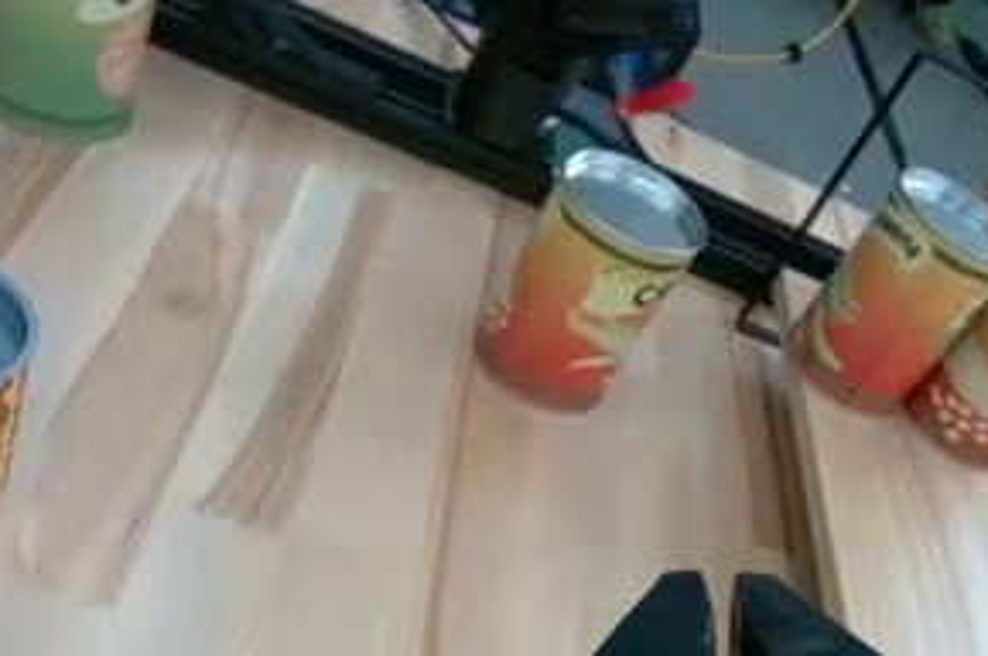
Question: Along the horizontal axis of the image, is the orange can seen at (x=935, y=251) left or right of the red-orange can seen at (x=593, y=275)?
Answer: right

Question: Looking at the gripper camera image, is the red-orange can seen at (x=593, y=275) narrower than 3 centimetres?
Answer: no

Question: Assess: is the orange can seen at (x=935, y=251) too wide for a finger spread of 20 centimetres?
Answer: no

